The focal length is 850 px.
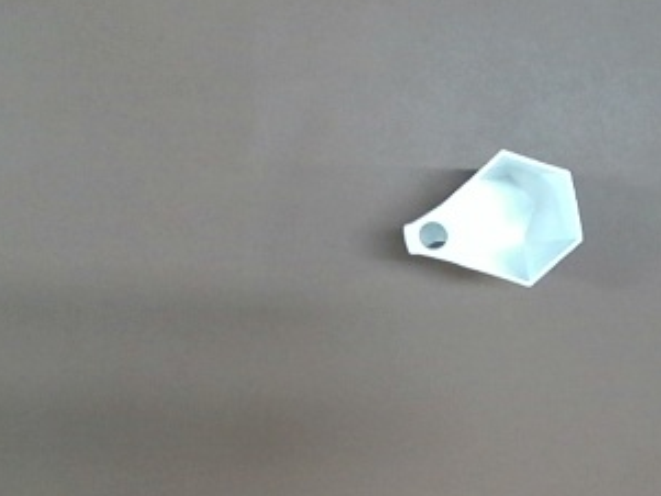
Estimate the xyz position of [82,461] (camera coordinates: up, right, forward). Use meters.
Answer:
(-0.165, -0.190, 0.663)

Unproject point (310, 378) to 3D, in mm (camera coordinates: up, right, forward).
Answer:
(-99, -14, 641)

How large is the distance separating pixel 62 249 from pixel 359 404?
24.7cm

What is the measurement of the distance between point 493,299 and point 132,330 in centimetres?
27.0

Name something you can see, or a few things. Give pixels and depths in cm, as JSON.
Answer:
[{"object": "cup", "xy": [517, 220], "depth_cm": 55.3}]

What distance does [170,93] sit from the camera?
62.8cm

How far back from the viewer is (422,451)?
0.64m

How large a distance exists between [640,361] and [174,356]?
0.35 m

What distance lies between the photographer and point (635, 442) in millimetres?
625

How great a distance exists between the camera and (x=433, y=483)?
0.64 metres

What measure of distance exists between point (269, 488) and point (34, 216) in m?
0.27

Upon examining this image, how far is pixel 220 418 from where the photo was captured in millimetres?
651

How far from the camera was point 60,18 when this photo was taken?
62.9 centimetres

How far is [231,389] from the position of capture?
647mm

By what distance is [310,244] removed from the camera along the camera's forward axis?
63.1cm

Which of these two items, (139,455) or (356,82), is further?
(139,455)
